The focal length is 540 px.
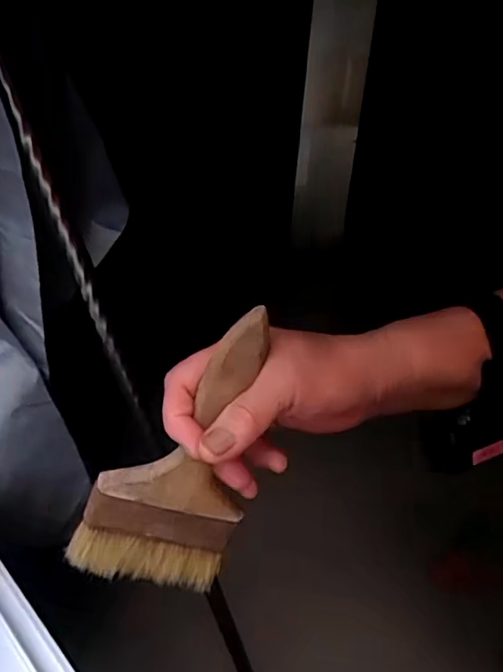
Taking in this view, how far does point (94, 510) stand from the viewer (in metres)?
0.325

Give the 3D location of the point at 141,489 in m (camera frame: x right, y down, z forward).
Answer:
(-0.065, 0.091, 0.320)

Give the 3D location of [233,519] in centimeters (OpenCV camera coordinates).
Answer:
(-1.1, 11.5, 34.1)

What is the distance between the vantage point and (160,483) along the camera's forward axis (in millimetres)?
319

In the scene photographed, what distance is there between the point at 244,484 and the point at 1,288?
9.45 inches

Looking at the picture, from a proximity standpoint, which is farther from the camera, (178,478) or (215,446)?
(178,478)

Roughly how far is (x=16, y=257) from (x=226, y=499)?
230 mm

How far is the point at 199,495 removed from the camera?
1.070ft

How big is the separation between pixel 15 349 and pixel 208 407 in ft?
0.634

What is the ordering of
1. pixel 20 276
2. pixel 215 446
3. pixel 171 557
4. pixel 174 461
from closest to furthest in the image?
pixel 215 446 < pixel 174 461 < pixel 171 557 < pixel 20 276

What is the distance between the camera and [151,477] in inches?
12.51

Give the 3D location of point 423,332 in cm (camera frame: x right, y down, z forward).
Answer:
(10.3, -0.2, 32.7)

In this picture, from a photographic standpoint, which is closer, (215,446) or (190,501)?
(215,446)

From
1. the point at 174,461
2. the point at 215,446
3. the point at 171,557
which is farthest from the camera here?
the point at 171,557

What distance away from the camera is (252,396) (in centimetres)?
28.6

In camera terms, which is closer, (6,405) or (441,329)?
(441,329)

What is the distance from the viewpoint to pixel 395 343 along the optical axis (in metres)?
0.320

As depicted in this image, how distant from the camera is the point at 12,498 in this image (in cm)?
48.9

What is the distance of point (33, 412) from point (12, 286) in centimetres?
10.3

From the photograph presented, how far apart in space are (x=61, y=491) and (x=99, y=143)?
1.121 ft

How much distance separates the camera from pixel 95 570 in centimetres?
34.2

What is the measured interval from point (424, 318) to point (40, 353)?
29.7 cm

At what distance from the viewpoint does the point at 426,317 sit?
33.8 centimetres
